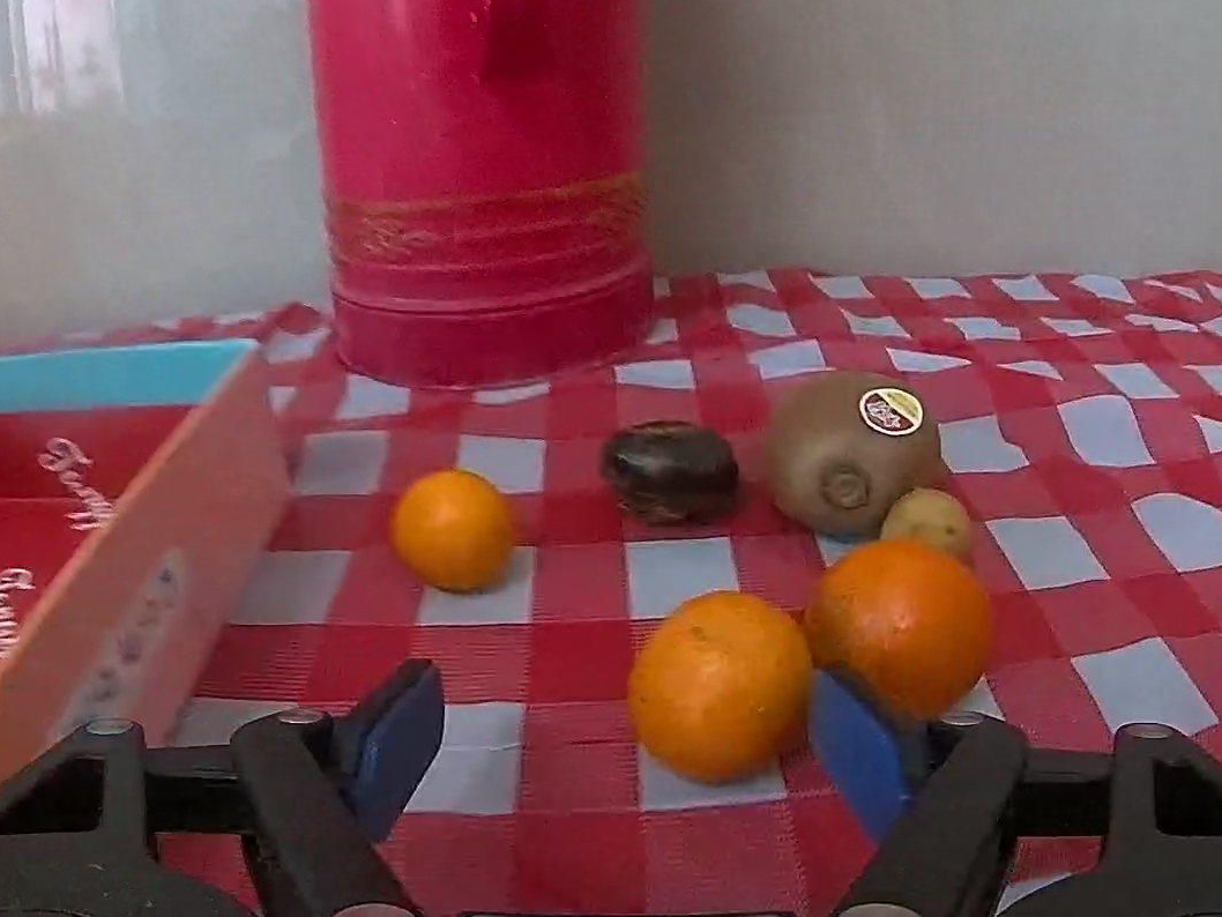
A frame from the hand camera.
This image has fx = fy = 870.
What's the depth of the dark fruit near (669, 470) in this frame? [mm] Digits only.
246
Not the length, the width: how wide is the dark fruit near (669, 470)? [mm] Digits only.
40
